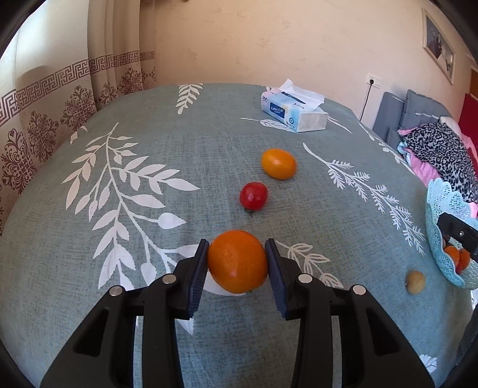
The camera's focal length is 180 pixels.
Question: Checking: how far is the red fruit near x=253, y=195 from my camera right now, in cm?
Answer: roughly 17.3 centimeters

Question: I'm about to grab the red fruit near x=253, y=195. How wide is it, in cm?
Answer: roughly 2.8 centimeters

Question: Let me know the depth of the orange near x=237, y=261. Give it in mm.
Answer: roughly 99 millimeters

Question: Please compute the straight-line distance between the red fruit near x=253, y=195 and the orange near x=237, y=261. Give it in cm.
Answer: roughly 8.5 centimeters

